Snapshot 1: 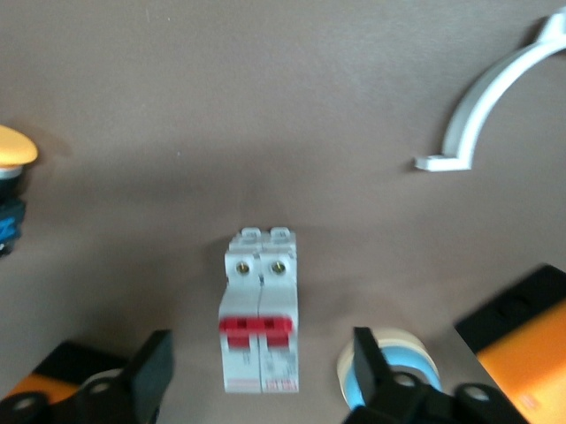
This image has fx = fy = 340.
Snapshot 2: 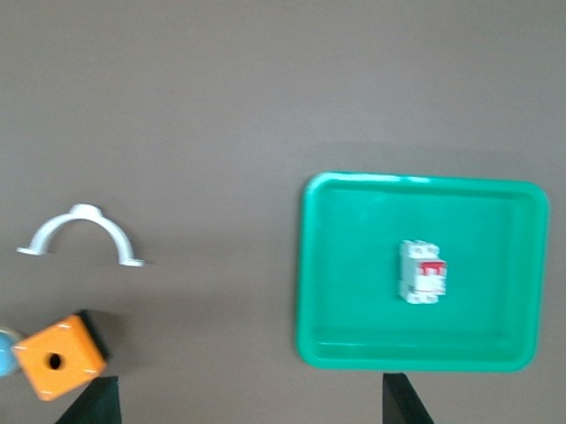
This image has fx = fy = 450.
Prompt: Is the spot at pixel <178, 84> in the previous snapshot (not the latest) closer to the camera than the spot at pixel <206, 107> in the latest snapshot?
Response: Yep

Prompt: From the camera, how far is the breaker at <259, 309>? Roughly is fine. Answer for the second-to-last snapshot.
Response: ~15 cm

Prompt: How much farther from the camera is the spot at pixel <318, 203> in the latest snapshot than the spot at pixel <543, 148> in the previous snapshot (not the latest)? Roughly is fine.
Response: 42 cm

